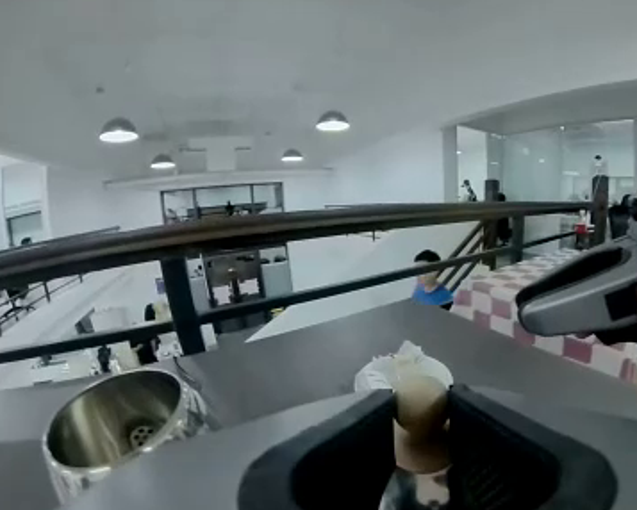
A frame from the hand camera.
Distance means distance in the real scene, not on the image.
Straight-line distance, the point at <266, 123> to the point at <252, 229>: 599.6 cm.
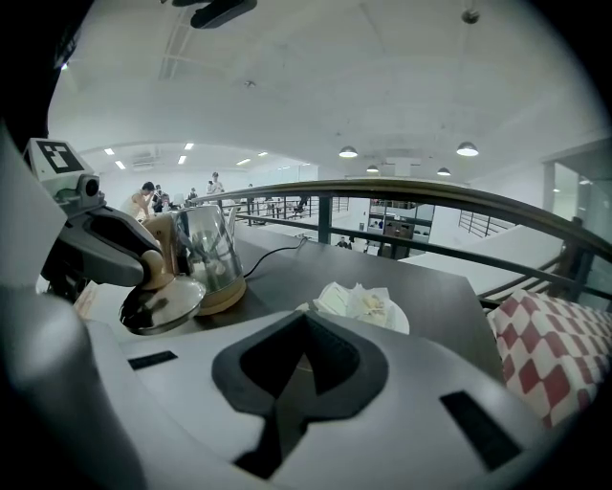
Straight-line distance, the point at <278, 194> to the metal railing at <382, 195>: 60.4 cm.
